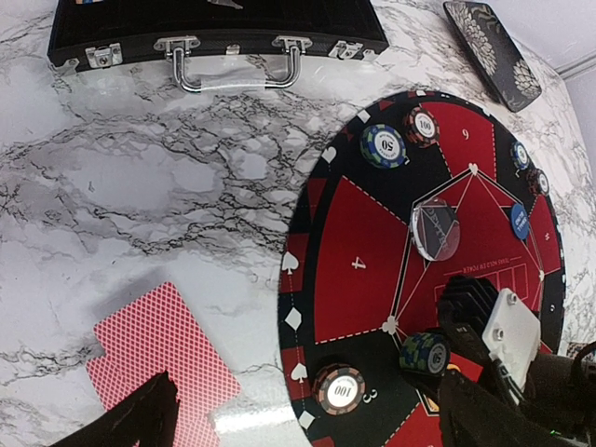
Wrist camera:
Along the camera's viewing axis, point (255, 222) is 22.7 cm out.
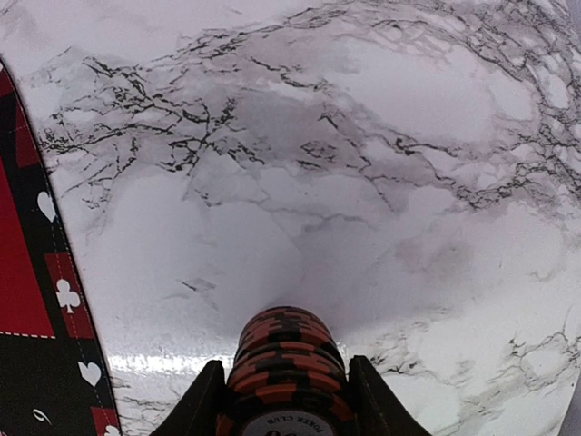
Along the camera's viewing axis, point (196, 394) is 7.0 cm out.
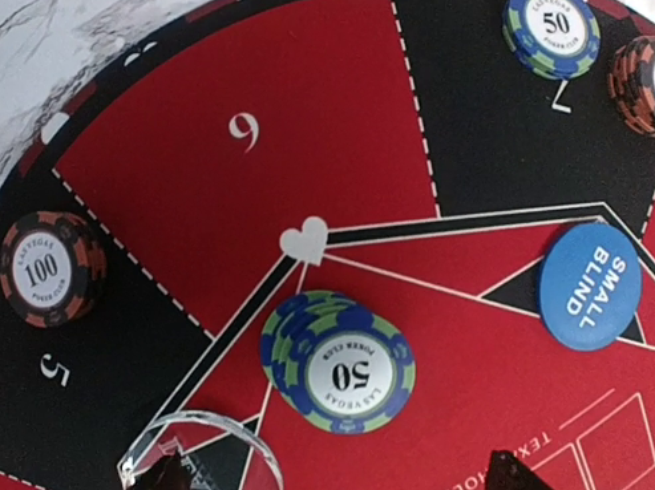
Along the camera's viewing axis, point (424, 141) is 14.8 cm out.
